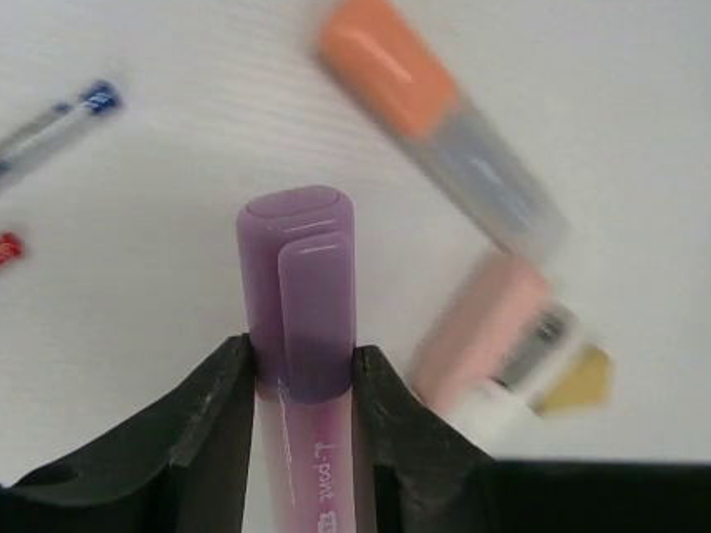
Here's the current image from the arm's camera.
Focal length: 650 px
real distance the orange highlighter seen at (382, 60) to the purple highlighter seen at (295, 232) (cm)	8.6
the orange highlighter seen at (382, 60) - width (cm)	2.5
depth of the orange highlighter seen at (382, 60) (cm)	18.0
